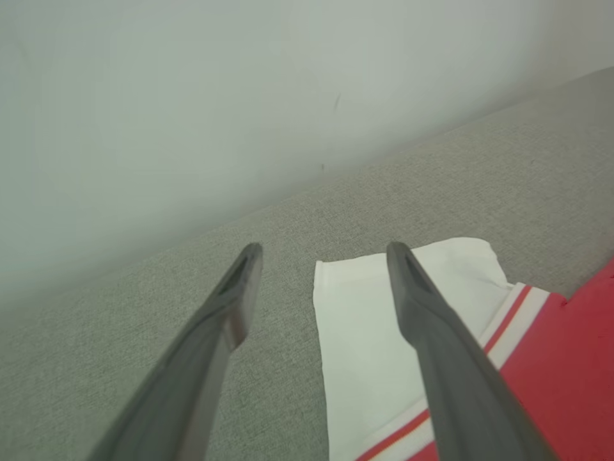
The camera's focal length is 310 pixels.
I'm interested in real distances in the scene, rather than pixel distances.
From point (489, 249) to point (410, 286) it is 17.6 cm.
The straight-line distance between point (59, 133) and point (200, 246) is 17.0 cm.
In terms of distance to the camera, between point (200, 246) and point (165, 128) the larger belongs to point (165, 128).
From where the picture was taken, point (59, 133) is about 28.8 cm away.
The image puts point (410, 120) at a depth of 48.1 cm.
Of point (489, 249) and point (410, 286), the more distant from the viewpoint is point (489, 249).
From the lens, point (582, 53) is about 57.6 cm away.
